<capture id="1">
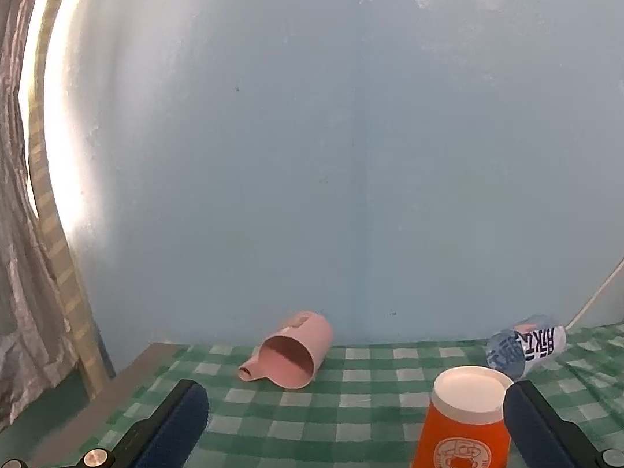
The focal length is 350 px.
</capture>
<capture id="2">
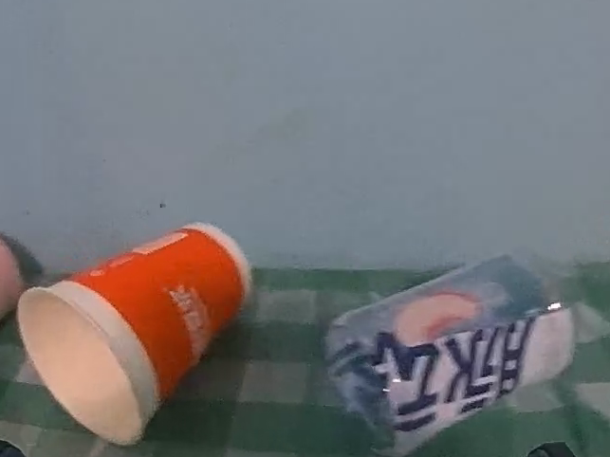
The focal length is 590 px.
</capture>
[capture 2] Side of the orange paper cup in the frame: left.
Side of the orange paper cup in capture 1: right.
